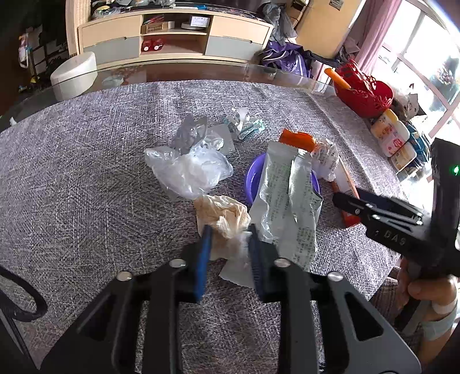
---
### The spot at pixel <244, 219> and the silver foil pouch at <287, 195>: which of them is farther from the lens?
the silver foil pouch at <287, 195>

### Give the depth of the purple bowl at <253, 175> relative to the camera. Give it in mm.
~161 millimeters

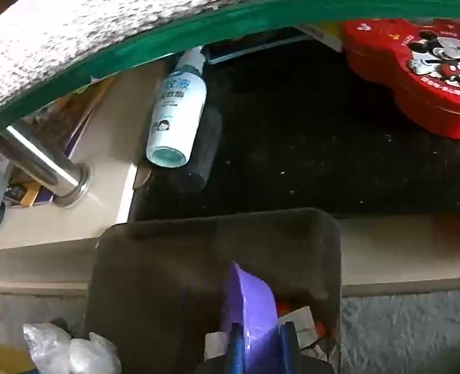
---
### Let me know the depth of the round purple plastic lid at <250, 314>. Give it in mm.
~108 millimeters

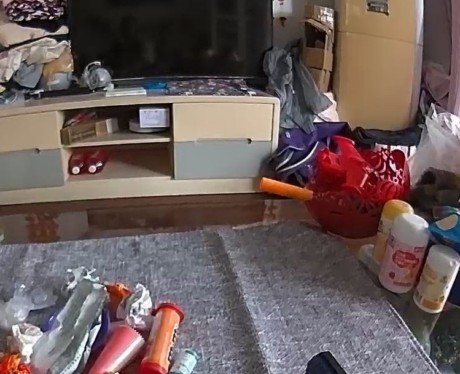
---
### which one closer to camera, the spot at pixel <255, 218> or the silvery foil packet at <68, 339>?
the silvery foil packet at <68, 339>

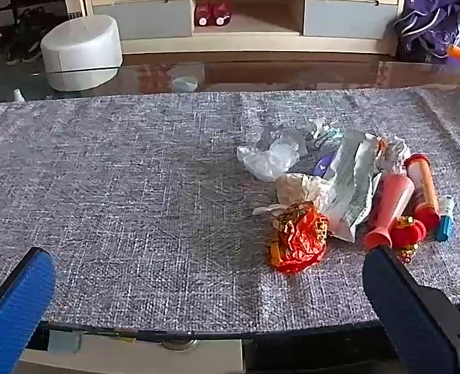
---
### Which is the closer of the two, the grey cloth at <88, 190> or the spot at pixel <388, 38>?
the grey cloth at <88, 190>

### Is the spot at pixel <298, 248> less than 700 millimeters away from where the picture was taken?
yes

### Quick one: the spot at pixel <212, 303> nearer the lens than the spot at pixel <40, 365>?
yes

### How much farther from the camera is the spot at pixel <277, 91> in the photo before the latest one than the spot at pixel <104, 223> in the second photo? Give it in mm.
1527 millimeters

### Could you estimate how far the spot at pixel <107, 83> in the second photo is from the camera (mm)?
~405 millimeters

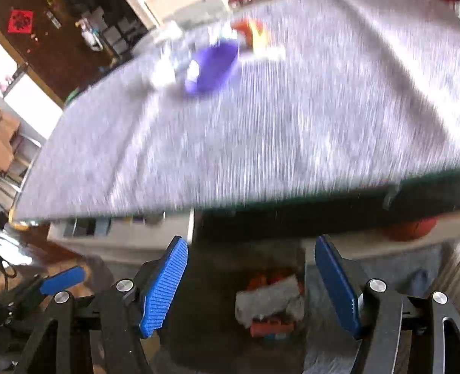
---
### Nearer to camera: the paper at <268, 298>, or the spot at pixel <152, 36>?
the paper at <268, 298>

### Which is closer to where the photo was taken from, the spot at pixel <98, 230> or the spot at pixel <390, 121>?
the spot at pixel <390, 121>

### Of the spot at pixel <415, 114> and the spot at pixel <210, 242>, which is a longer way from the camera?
the spot at pixel <210, 242>

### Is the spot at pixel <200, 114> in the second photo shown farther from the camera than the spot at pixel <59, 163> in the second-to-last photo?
no

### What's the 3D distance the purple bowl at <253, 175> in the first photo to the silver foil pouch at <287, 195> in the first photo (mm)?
~37 millimeters

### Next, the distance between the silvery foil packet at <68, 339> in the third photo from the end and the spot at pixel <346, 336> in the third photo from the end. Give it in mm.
~313 millimeters

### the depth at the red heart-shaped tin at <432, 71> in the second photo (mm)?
~208 millimeters

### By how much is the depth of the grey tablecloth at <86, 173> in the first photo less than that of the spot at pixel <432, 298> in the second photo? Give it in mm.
205 millimeters

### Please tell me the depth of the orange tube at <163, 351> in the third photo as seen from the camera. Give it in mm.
~333 millimeters

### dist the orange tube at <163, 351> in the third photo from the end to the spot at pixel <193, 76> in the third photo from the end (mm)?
~1798 millimeters

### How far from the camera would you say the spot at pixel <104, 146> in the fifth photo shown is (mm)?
~293 millimeters

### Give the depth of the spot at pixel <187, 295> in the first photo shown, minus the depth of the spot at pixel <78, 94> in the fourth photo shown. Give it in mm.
-556 millimeters

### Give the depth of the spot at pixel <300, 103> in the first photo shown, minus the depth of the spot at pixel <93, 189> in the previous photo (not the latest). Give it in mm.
-117 millimeters

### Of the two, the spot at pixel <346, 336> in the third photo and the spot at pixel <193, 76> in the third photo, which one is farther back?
the spot at pixel <193, 76> in the third photo

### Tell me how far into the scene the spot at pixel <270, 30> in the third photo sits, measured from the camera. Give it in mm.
~1975 millimeters

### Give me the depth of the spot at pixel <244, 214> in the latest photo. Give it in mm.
~353 millimeters

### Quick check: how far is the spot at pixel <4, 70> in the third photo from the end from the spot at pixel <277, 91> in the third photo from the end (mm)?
~1339 millimeters

